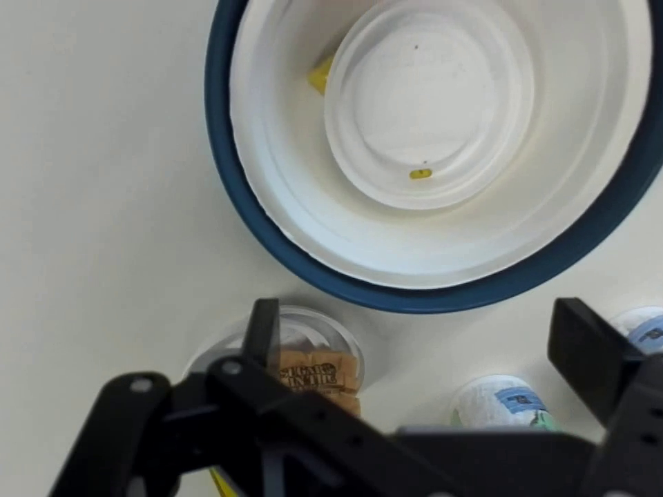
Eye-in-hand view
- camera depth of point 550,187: 0.223 m
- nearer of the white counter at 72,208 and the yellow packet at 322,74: the yellow packet
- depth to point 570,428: 0.362 m
